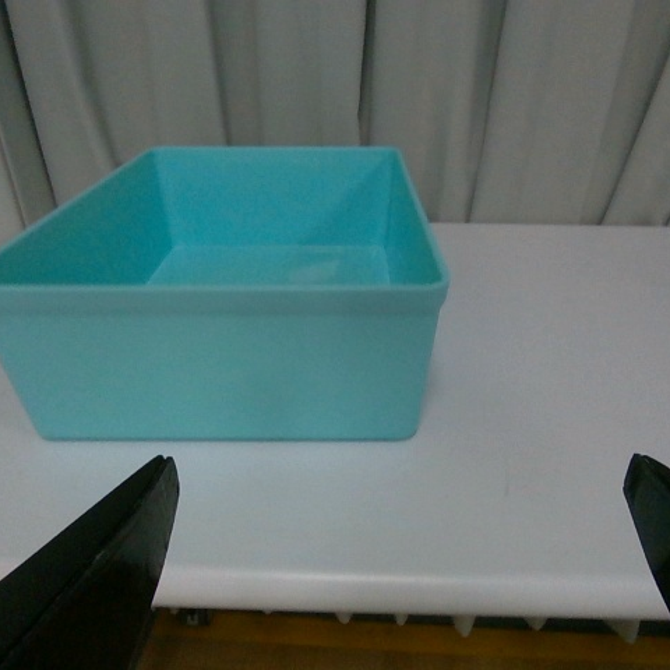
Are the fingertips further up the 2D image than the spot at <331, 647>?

Yes

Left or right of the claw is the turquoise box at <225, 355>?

Left

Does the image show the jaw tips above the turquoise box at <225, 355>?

No

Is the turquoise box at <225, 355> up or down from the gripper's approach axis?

Down

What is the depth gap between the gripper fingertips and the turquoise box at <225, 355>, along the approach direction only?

0.174 m

